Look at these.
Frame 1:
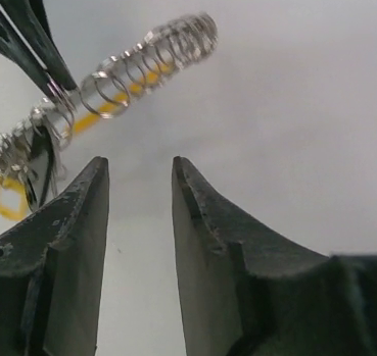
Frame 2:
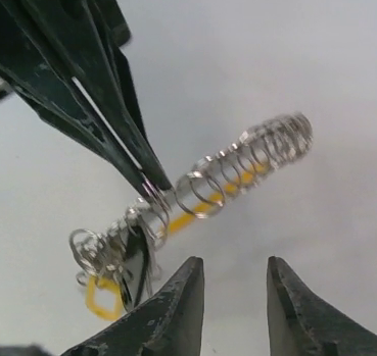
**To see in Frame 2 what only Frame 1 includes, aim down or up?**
down

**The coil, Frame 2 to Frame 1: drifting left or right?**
left

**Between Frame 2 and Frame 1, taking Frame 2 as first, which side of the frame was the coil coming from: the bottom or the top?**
the bottom

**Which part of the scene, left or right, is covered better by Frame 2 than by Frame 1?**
left

